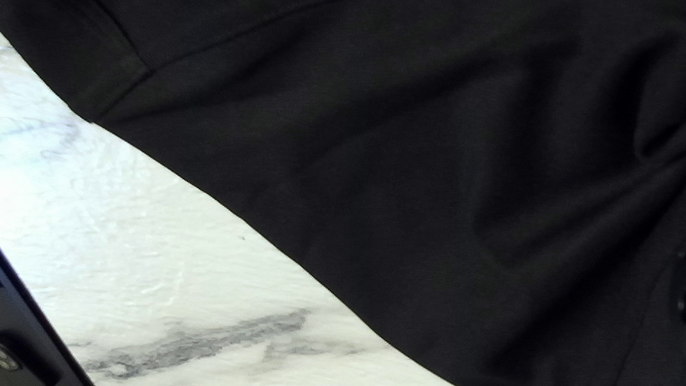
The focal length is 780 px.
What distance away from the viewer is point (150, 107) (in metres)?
0.251

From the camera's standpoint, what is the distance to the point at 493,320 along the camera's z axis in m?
0.243

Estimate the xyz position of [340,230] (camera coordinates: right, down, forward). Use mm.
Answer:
(0, 13, 257)

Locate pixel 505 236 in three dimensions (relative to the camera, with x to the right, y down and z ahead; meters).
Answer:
(0.048, 0.013, 0.227)

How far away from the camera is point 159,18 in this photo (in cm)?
23.3

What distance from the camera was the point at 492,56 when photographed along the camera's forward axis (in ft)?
0.664

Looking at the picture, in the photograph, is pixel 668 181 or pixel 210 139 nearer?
pixel 668 181

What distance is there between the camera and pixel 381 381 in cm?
30.2

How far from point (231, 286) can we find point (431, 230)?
9.4 cm

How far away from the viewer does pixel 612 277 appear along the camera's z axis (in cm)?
22.3

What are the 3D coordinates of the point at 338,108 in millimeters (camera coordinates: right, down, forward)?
(-1, -24, 231)

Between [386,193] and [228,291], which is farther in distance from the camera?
[228,291]

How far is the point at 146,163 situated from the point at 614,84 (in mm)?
162

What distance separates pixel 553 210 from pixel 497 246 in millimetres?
22

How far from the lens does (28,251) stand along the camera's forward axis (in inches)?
13.32

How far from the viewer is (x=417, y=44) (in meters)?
0.209

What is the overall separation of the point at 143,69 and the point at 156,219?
0.069 metres

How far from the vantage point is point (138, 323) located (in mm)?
340

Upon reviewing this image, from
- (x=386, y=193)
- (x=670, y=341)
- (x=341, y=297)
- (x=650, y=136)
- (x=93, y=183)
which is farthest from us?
(x=93, y=183)

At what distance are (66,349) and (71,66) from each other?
18.9 centimetres

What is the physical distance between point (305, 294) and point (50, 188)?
0.341ft

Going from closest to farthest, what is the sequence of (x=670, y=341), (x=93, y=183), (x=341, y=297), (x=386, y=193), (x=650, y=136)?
1. (x=650, y=136)
2. (x=670, y=341)
3. (x=386, y=193)
4. (x=341, y=297)
5. (x=93, y=183)

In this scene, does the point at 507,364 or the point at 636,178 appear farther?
the point at 507,364
